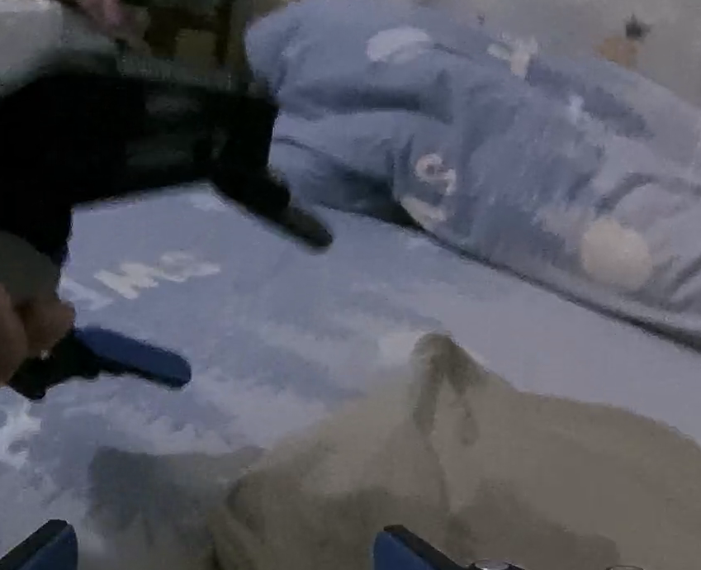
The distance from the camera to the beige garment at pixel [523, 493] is 31.4 centimetres.
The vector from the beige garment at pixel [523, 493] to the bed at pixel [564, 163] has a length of 46.2 centimetres.
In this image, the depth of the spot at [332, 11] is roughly 90.8 centimetres.
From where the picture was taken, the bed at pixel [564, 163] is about 67.3 centimetres away.
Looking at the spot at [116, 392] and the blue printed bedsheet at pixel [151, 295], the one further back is the blue printed bedsheet at pixel [151, 295].
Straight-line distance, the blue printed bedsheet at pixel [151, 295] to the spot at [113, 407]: 17.0 centimetres.
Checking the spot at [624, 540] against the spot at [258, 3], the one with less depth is the spot at [624, 540].
